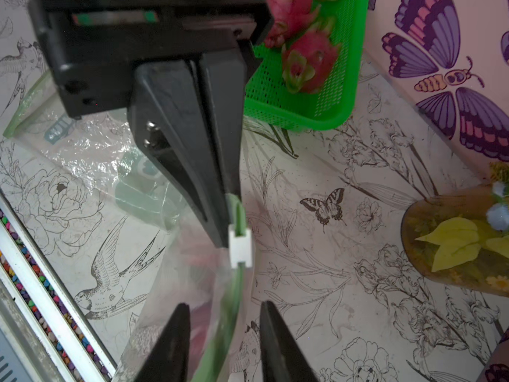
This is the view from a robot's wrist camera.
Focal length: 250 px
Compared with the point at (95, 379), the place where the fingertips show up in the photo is higher.
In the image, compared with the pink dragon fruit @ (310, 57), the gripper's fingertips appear lower.
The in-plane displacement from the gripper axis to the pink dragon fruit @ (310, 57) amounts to 140 millimetres to the right and 70 millimetres up.
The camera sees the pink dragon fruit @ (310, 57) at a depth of 414 millimetres.
